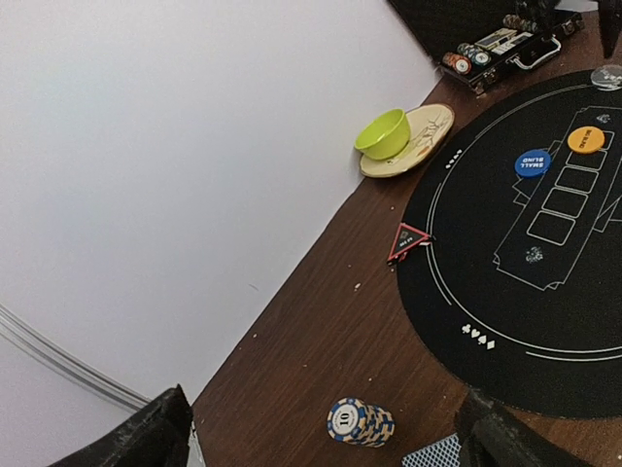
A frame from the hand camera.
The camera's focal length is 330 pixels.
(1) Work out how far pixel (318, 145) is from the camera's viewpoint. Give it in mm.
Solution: 577 millimeters, roughly.
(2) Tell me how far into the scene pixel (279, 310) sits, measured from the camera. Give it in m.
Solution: Estimated at 0.535 meters.
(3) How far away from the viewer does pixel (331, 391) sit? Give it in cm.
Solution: Somewhere near 35.0 centimeters.
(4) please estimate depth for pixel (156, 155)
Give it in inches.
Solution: That's 17.9 inches.
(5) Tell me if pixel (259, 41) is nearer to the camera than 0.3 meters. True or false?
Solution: false
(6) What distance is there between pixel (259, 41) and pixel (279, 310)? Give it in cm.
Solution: It's about 46.6 centimeters.
